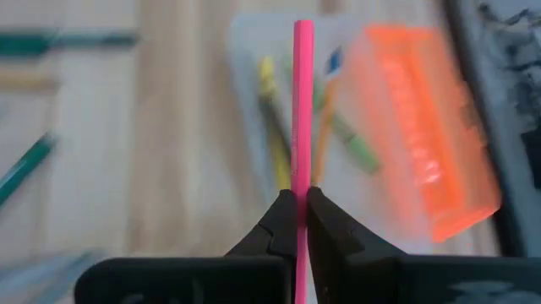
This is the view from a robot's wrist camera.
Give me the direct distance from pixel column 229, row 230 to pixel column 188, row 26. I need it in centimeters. ~17 cm
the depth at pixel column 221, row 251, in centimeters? ~20 cm
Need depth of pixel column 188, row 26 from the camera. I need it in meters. ~0.22 m
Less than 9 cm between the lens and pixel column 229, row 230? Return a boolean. false
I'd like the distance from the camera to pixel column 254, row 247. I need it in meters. ~0.06 m
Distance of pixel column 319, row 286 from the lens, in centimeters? ~8 cm
